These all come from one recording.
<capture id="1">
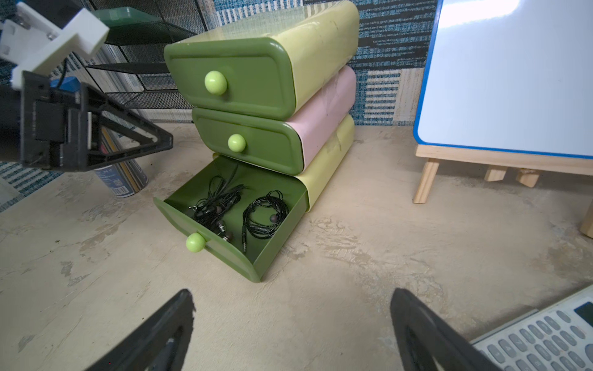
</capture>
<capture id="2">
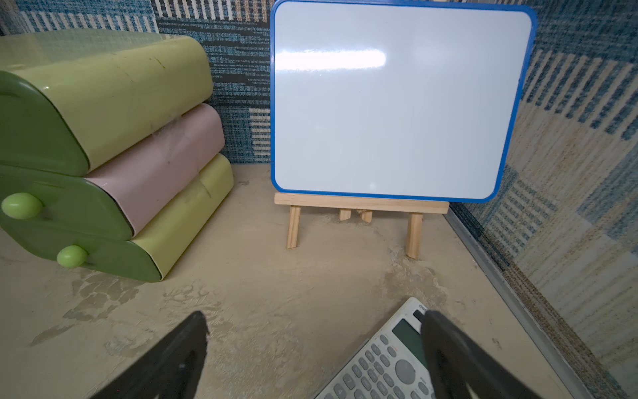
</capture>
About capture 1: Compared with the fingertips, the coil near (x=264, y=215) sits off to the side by 5.0 cm to the left.
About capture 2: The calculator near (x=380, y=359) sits 17.6 cm from the gripper's fingertips.
